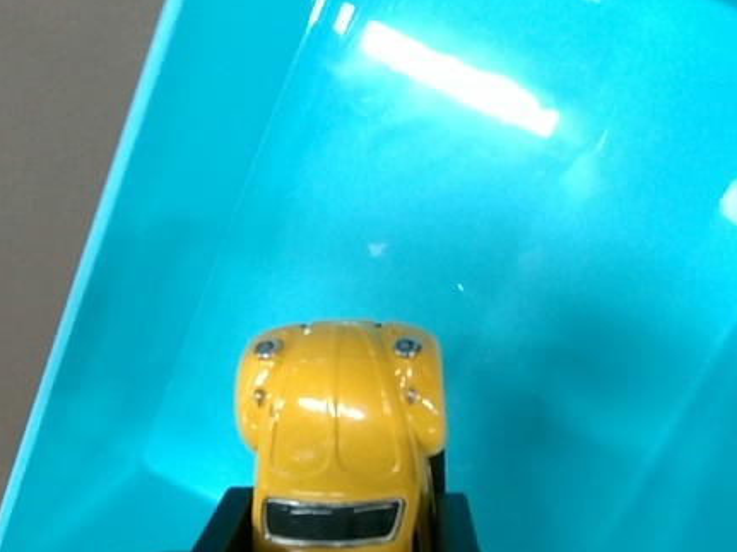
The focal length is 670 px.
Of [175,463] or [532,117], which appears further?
[175,463]

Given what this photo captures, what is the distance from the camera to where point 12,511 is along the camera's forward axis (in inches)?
9.22

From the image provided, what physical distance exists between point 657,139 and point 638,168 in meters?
0.014

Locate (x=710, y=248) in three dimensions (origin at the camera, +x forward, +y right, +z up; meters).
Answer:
(0.273, 0.143, 0.011)

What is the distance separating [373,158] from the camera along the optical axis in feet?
0.952

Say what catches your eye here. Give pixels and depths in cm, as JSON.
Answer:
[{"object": "yellow beetle car", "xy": [339, 501], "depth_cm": 13.3}, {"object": "turquoise bin", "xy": [108, 346], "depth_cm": 24.7}]

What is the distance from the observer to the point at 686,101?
26.6 cm

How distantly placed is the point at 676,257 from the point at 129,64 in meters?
0.252

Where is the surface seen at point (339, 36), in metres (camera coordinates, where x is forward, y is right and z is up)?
(0.284, -0.012, 0.101)

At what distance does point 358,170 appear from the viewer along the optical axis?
292mm

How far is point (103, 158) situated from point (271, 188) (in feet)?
0.260

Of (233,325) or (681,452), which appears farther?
(233,325)

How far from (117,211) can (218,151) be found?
0.062 metres

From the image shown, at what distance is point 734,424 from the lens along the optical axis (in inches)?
9.85

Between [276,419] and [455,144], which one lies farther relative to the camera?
[455,144]

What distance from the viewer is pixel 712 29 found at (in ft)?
0.855

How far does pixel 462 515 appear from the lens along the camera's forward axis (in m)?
0.144

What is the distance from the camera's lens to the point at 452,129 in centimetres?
28.4
